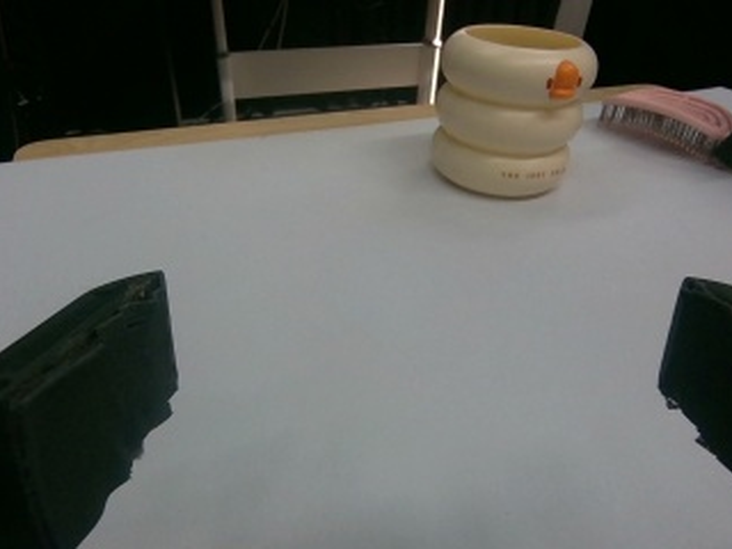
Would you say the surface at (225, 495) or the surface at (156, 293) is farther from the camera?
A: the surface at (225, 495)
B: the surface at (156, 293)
A
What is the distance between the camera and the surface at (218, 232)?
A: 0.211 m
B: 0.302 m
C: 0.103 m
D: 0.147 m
B
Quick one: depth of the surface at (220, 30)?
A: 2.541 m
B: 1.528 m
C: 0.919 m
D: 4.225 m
B
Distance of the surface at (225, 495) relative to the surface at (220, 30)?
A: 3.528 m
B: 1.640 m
B
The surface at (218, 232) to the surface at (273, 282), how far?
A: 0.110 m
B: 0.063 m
B
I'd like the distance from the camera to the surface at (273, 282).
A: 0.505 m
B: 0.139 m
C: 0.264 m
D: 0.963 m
C
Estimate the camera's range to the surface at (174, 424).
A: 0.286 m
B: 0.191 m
B
